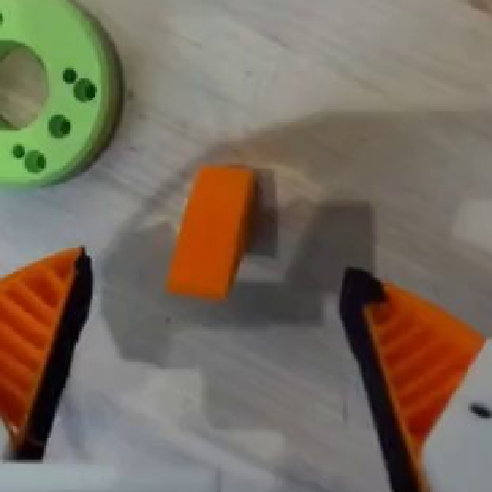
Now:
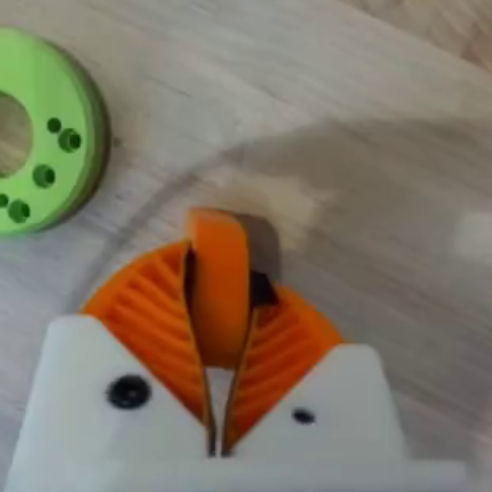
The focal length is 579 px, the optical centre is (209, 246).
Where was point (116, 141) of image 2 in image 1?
[129, 92]
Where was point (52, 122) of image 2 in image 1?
[68, 72]
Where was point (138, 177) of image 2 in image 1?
[151, 129]
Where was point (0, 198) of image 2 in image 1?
[17, 149]
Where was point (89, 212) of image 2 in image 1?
[103, 164]
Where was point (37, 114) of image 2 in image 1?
[52, 64]
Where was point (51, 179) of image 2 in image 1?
[66, 130]
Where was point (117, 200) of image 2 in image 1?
[131, 151]
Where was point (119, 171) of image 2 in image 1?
[132, 123]
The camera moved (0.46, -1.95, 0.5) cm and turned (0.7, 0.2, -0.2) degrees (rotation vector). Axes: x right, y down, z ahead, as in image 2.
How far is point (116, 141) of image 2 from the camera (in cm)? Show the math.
In image 1: (129, 92)
Lens distortion: small
Without the rotation = (129, 92) rotated by (-0.7, -0.2, 0.2) degrees = (128, 99)
Parallax in y = 99 - 141 = -42 px
Pixels from centre = 99 - 246 = -147 px
Depth = (focal length · move down - pixels from centre · move ahead) / parallax = (579 · (-1.95) - (-147) · 0.5) / (-42) = (-1129.05 - (-73.5)) / (-42) = -1055.55 / (-42) = 25.1 cm
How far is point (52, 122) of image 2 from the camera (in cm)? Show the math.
In image 1: (68, 72)
Lens distortion: small
Without the rotation = (68, 72) rotated by (-0.7, -0.2, 0.2) degrees = (67, 79)
Parallax in y = 79 - 122 = -43 px
Pixels from centre = 79 - 246 = -167 px
Depth = (focal length · move down - pixels from centre · move ahead) / parallax = (579 · (-1.95) - (-167) · 0.5) / (-43) = (-1129.05 - (-83.5)) / (-43) = -1045.55 / (-43) = 24.3 cm
